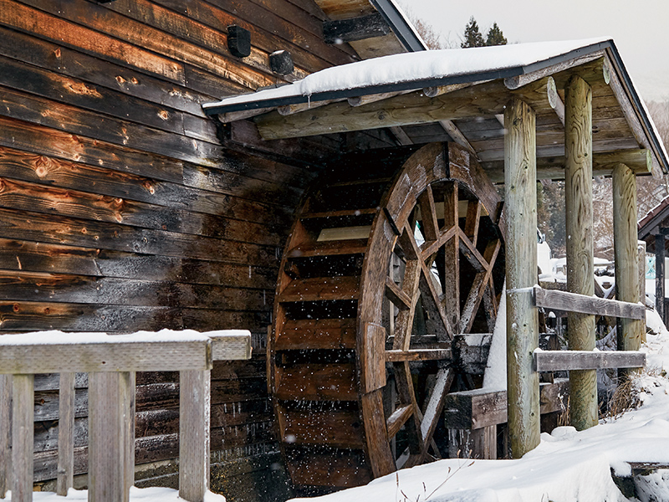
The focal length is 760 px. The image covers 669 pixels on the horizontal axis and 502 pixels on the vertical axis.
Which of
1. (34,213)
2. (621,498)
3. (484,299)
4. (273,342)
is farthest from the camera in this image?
(484,299)

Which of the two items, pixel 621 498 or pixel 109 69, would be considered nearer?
pixel 621 498

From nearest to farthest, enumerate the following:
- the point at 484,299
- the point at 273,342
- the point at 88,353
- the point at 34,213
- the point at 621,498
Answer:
the point at 88,353 → the point at 621,498 → the point at 34,213 → the point at 273,342 → the point at 484,299

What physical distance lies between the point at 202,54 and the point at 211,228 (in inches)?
50.0

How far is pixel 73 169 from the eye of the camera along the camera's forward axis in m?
4.49

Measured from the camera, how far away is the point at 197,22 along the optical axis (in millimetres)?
5485

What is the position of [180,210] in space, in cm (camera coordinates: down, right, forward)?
(-28, -106, 520)

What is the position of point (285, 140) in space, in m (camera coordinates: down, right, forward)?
(-0.90, -0.40, 6.20)

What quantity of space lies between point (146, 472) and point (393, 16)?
4205mm

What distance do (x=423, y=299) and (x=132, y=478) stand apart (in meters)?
4.40

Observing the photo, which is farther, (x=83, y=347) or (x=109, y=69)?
(x=109, y=69)

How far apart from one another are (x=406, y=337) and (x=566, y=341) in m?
3.39

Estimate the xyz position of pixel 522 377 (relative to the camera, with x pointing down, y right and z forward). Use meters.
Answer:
(0.78, 1.16, 4.68)

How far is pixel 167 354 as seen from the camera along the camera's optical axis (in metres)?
2.49

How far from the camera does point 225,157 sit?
5.59 m

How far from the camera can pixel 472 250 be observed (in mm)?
7108

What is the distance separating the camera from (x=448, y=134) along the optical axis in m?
7.22

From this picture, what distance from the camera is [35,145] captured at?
4.27 meters

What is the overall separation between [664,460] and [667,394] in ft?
10.9

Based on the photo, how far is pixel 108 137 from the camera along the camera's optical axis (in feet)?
15.4

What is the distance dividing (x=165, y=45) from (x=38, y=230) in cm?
165

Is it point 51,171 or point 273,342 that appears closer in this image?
point 51,171

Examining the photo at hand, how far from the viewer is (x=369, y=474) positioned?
5241 mm
